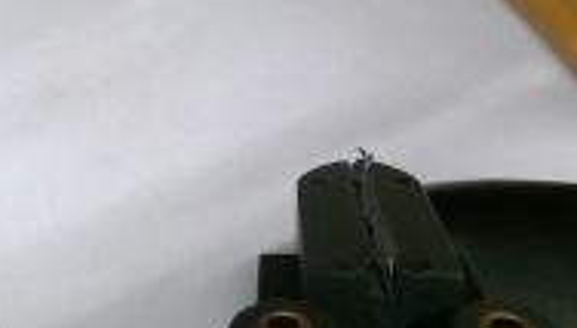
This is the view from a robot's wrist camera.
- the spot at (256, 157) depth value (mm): 217
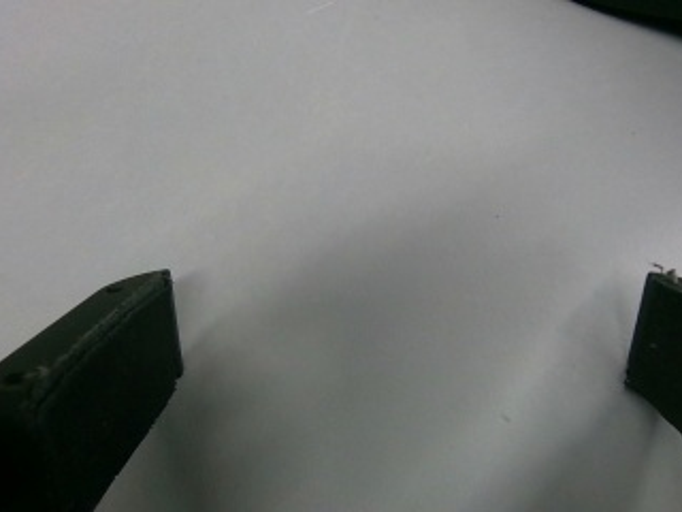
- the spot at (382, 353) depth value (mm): 107
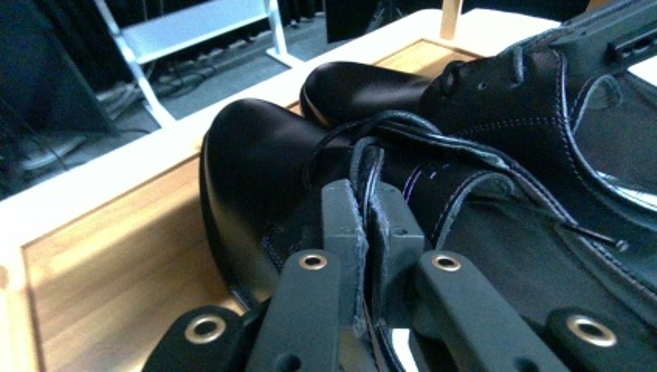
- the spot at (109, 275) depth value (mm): 213
